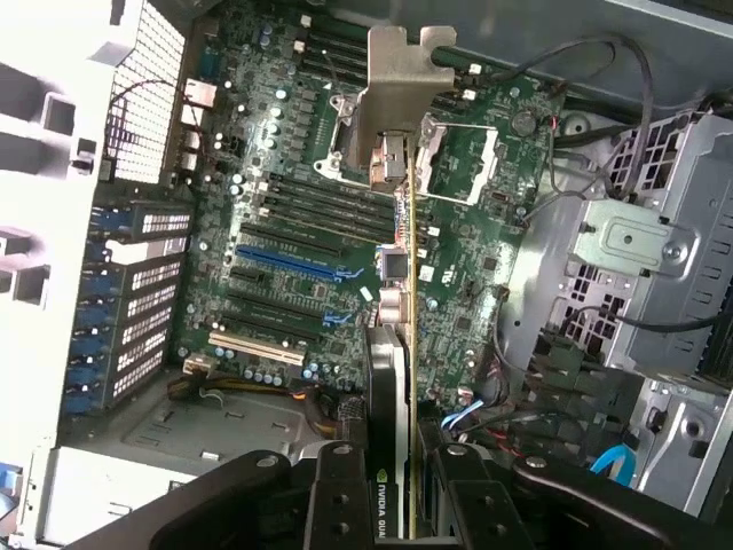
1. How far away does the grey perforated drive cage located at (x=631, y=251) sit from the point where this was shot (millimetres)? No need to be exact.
325
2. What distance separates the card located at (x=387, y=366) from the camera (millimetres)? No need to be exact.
136
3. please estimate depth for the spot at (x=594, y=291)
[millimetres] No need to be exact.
381
